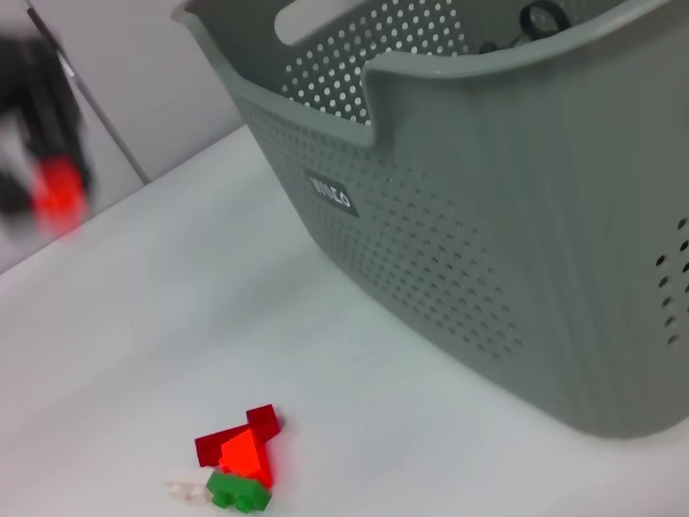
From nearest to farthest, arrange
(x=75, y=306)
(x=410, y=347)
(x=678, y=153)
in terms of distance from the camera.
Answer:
(x=678, y=153) → (x=410, y=347) → (x=75, y=306)

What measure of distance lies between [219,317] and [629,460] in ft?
1.005

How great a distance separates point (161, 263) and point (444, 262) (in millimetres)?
382

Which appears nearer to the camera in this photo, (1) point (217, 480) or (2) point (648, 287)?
(2) point (648, 287)

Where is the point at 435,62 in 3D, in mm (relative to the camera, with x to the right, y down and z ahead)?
(27, -57, 203)

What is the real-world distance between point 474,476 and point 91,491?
0.240 m

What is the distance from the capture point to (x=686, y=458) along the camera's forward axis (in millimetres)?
290

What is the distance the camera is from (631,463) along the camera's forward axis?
29.9 centimetres

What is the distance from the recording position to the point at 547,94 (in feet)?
0.627

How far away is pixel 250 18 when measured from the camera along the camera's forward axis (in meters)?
0.477

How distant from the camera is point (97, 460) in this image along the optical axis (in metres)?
0.448

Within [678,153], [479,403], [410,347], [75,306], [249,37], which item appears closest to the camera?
[678,153]

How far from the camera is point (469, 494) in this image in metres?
0.319

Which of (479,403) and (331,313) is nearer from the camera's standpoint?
(479,403)

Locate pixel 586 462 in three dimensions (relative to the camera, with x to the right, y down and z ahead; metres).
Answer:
(0.106, 0.090, 0.307)

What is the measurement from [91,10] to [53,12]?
35mm

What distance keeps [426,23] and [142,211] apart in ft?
1.176

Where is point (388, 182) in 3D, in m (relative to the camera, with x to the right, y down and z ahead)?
(0.018, -0.032, 0.290)

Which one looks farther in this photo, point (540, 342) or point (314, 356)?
point (314, 356)

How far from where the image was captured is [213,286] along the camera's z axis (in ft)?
1.814

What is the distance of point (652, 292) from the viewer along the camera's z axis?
24.2 cm

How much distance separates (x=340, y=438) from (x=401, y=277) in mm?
97

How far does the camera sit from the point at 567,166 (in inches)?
8.12
